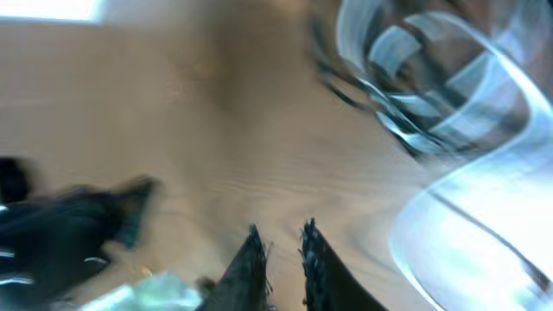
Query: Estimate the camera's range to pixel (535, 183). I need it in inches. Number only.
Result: 6.3
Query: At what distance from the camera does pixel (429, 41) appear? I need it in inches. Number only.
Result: 7.1
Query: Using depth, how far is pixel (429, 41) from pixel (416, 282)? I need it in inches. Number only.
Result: 7.5
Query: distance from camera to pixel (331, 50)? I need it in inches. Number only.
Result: 9.2
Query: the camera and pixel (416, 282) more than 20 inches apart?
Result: No
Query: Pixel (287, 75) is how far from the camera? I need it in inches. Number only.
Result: 11.0
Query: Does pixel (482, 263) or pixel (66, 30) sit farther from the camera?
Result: pixel (66, 30)
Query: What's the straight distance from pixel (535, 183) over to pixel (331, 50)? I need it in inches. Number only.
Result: 6.5
